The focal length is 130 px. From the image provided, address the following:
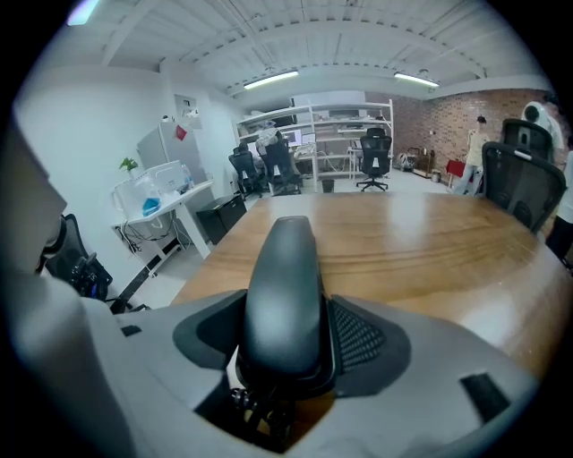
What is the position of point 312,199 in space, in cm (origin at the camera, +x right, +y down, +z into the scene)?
(6.7, -7.7, 35.3)

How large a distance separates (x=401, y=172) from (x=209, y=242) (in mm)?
4748

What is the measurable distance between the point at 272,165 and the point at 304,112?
1.979m

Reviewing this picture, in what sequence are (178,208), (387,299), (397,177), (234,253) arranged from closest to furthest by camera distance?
(387,299) → (234,253) → (178,208) → (397,177)

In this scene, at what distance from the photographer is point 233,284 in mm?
150

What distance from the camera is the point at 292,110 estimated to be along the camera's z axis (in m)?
2.389

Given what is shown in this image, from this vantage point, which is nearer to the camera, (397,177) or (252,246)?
(252,246)

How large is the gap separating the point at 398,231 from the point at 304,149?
242.7cm

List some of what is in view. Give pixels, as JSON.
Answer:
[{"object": "table", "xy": [431, 241]}]

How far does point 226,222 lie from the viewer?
3.935 feet

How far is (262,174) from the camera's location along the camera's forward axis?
2.699m

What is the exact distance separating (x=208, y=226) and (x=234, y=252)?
50.06 inches

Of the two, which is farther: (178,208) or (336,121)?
(336,121)

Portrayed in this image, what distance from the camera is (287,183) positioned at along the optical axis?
2.053 m

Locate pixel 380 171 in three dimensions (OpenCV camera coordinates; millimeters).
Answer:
(1428, -874, 1762)

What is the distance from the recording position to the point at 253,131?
124.80 inches

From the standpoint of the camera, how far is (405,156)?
285.1 cm

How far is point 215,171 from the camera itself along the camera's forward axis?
7.025ft
